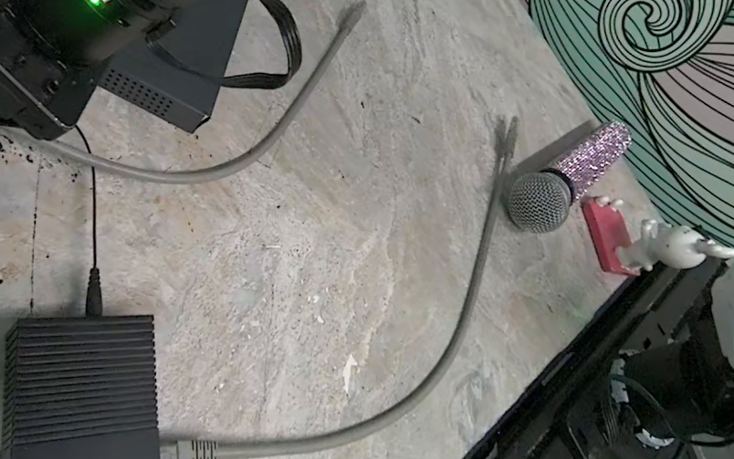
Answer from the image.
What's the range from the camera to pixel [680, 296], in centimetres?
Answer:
Roughly 67.9 cm.
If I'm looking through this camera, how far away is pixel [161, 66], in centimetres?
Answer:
Roughly 37.3 cm from the viewpoint.
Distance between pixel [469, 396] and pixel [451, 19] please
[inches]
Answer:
Best guess: 14.5 in.
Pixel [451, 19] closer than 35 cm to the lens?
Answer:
no
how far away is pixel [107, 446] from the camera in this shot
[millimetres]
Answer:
The depth is 286 mm.
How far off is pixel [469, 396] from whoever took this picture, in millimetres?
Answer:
It's 471 mm away.
